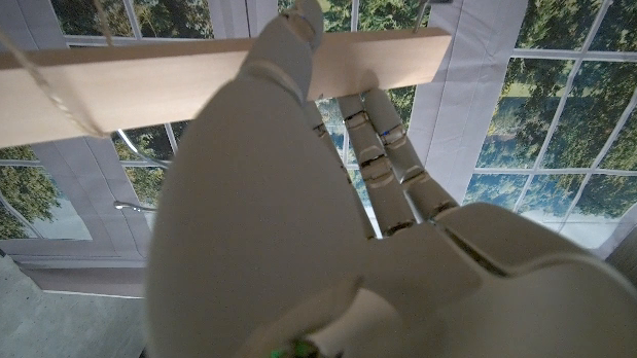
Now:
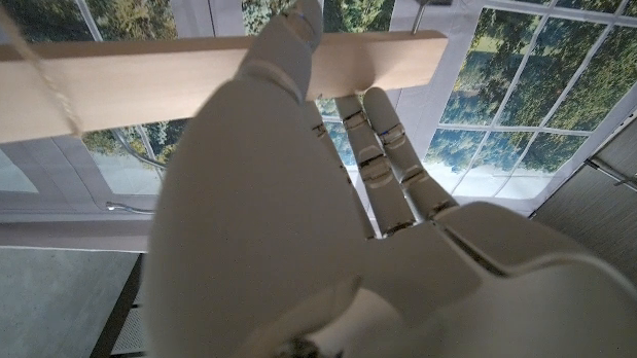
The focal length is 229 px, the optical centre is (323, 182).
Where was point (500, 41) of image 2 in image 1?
[533, 86]
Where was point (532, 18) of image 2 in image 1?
[564, 62]
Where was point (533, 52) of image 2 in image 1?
[571, 94]
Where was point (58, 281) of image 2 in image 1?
[92, 328]
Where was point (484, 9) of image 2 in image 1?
[511, 59]
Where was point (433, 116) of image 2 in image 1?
[468, 161]
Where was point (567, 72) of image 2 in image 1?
[614, 111]
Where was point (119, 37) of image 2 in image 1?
hidden
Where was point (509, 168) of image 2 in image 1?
[562, 213]
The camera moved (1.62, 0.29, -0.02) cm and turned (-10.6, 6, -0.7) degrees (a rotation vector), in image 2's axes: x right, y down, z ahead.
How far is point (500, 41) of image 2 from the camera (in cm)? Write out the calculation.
Same point in image 1: (533, 86)
Lens distortion: small, but non-square pixels can throw off triangulation
Depth ≈ 40.9 cm
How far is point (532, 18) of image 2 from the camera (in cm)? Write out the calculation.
Same point in image 1: (564, 62)
Lens distortion: small, but non-square pixels can throw off triangulation
Depth ≈ 39.2 cm
